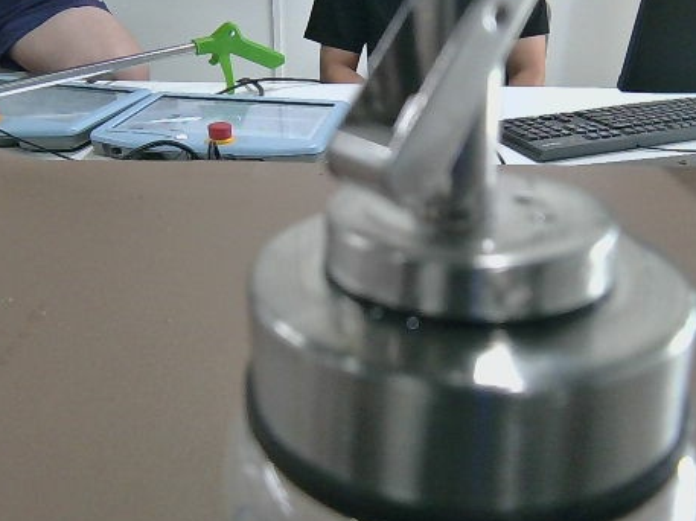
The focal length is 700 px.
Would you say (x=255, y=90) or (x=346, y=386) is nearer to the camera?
(x=346, y=386)

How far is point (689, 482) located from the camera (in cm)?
26.3

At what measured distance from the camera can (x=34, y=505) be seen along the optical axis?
26.7 cm

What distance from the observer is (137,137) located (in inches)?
34.17

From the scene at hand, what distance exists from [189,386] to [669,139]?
33.71 inches

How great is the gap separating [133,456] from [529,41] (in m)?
1.37

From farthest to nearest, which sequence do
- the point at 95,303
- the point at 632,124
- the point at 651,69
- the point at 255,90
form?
the point at 255,90 > the point at 632,124 > the point at 651,69 > the point at 95,303

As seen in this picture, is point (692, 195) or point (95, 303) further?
point (692, 195)

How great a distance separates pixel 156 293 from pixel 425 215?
232 millimetres

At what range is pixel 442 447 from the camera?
19.9cm

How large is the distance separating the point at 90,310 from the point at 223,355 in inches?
3.42

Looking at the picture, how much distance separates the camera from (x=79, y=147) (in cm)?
90.2

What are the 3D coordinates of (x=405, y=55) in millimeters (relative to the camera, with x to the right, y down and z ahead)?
(16, -57, 194)

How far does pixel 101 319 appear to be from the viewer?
14.87 inches

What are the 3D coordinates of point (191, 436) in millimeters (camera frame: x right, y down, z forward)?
(-65, 73, 300)

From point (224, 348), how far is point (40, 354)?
0.09 m

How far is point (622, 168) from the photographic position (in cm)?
59.0

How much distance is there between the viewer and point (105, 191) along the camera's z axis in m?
0.53

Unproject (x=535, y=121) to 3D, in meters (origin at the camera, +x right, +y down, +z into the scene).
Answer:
(0.271, -0.202, 1.000)

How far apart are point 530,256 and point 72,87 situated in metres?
1.02

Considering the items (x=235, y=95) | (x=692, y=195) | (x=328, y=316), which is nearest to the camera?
(x=328, y=316)

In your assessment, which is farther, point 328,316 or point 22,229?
point 22,229

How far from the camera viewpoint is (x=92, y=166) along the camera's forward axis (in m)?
0.57
